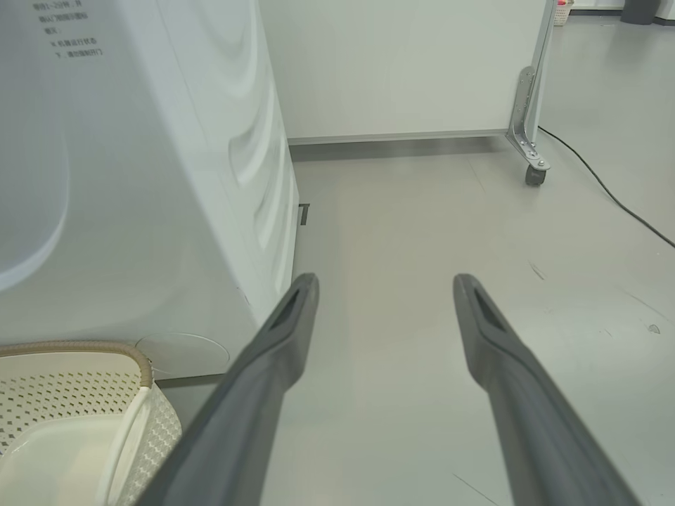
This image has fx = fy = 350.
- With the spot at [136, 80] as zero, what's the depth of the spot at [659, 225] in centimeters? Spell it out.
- Forty-four centimetres.
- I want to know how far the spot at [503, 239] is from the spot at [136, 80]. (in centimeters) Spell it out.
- Sixty-five centimetres.
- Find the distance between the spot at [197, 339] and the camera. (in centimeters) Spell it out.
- Forty-three centimetres.
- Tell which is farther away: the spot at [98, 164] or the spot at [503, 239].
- The spot at [503, 239].
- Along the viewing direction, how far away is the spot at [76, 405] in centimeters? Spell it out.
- Forty-six centimetres.
